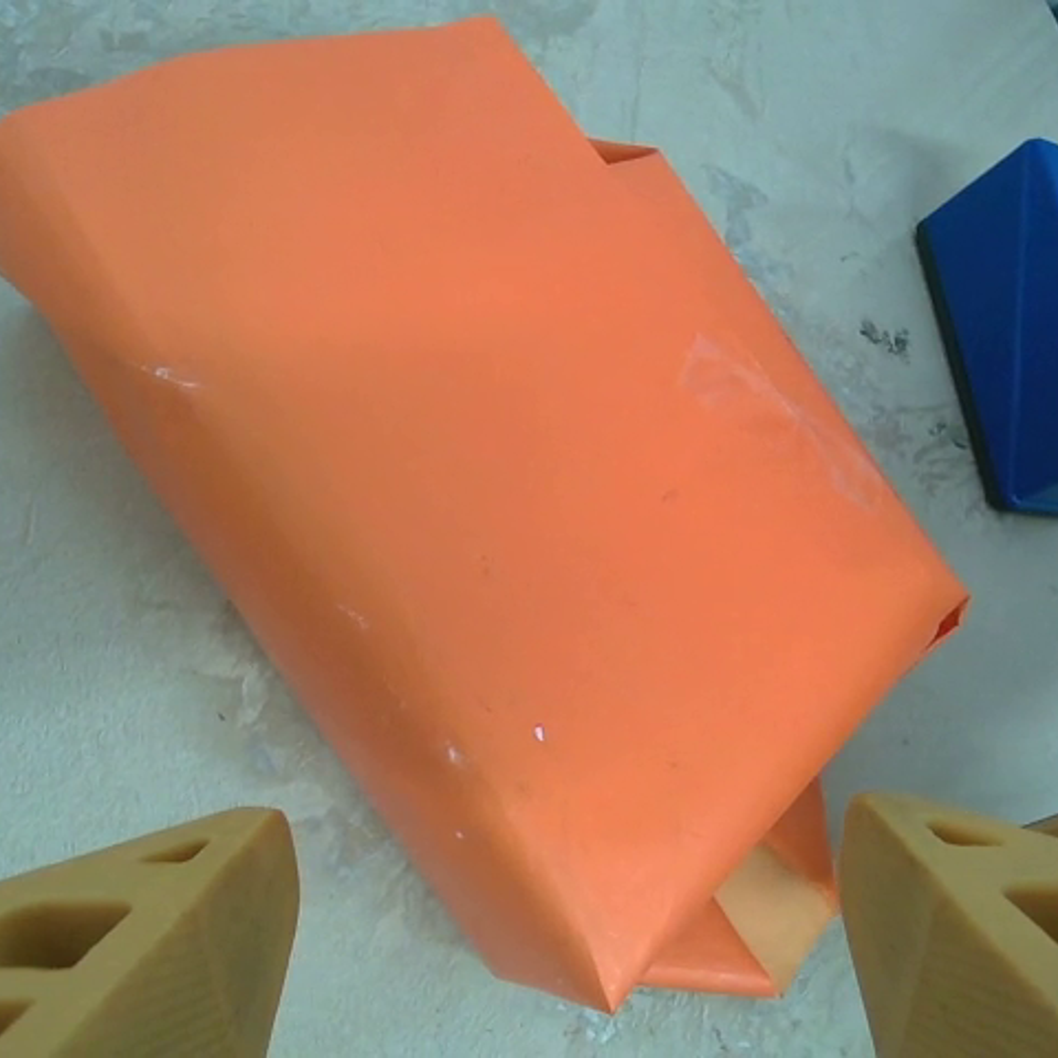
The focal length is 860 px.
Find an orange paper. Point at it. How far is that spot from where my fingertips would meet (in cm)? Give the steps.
Where the fingertips would meet: at (560, 836), depth ≈ 9.4 cm
Orange paper: at (525, 490), depth ≈ 18.3 cm
Ahead = object depth - fingertip depth = 18.3 - 9.4 = 8.9 cm
Right of the fingertips ≈ -0.7 cm
Down from the fingertips ≈ -4.1 cm
Straight-line distance = √(ahead² + right² + down²) = √(8.9² + (-0.7)² + (-4.1)²) = 9.8 cm
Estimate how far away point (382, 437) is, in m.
0.172
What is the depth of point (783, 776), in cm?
19.1
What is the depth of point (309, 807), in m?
0.212
